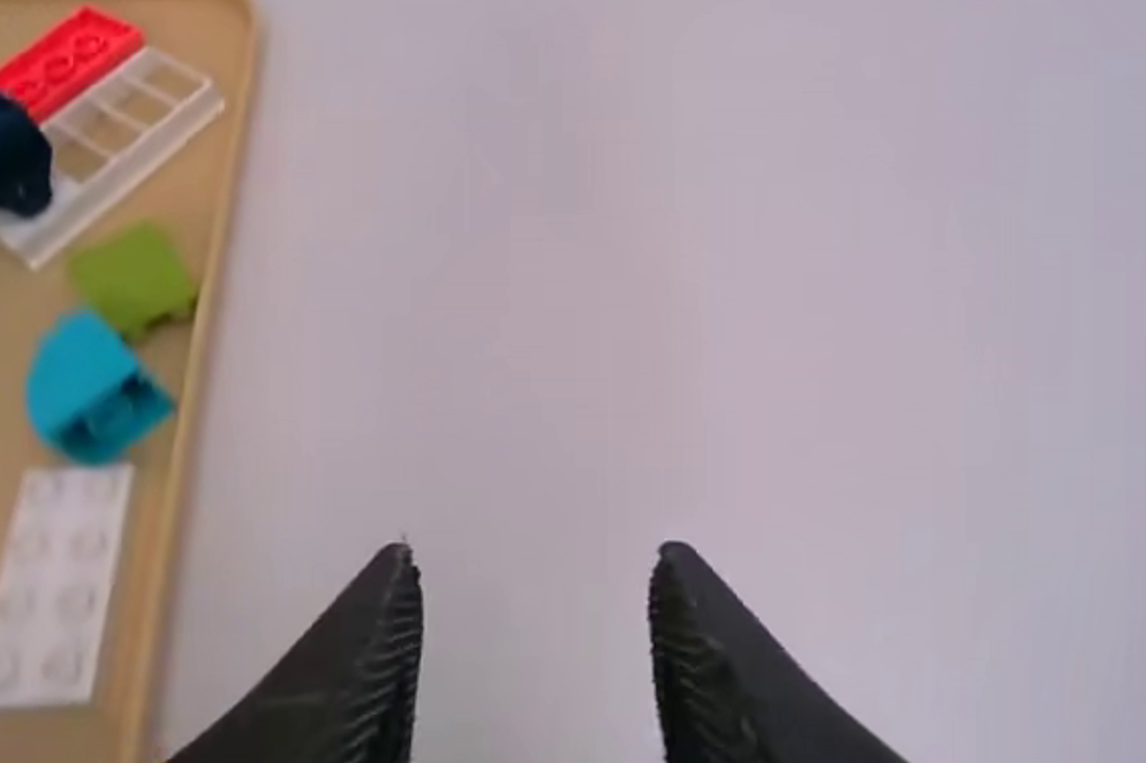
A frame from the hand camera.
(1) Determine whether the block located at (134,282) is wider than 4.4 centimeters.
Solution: No
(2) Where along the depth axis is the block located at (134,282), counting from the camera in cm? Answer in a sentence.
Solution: The depth is 25.2 centimeters.
